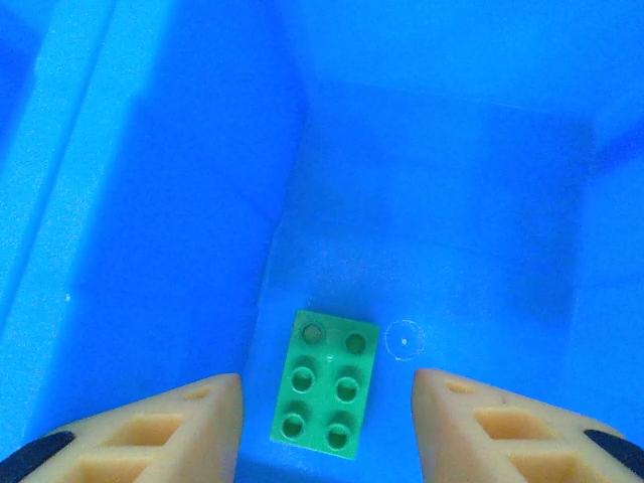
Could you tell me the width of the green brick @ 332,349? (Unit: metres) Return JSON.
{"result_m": 0.034}

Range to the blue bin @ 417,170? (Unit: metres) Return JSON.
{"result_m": 0.174}

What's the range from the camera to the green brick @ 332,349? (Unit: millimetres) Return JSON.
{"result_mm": 155}

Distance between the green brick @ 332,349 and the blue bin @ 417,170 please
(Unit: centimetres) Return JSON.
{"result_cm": 8.6}

